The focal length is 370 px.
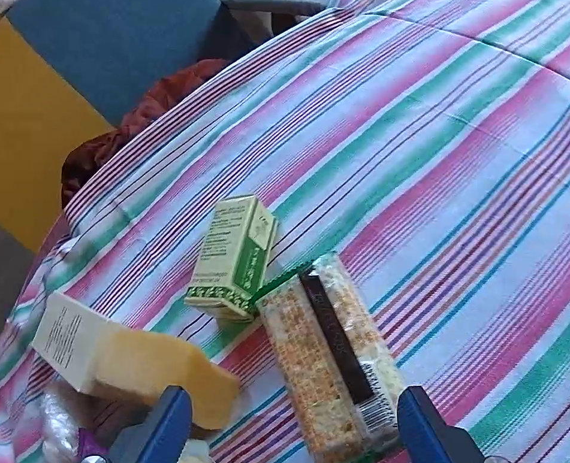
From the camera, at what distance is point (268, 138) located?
0.300 metres

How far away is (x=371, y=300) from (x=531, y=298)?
3.22 inches

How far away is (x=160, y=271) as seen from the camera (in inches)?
10.85

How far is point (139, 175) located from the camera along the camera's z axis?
349mm

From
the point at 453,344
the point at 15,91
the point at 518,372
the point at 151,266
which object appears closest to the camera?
the point at 518,372

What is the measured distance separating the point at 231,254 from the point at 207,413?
87mm

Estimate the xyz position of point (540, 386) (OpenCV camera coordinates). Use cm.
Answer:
(10.9, 6.1, 11.8)

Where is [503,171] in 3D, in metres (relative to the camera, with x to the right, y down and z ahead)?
(0.124, -0.039, 0.184)

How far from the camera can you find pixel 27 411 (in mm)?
266

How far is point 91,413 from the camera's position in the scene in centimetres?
23.2

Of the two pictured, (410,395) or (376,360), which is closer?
(410,395)

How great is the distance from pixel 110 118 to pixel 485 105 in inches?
30.52

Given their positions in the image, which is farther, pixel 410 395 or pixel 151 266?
pixel 151 266

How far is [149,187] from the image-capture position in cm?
34.2

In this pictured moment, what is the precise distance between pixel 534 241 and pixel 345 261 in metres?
0.104

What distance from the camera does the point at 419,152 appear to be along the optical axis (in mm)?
221

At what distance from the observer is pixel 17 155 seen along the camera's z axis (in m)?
0.685

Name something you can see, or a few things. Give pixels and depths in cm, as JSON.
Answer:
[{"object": "cracker packet", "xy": [332, 358], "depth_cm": 15.5}]
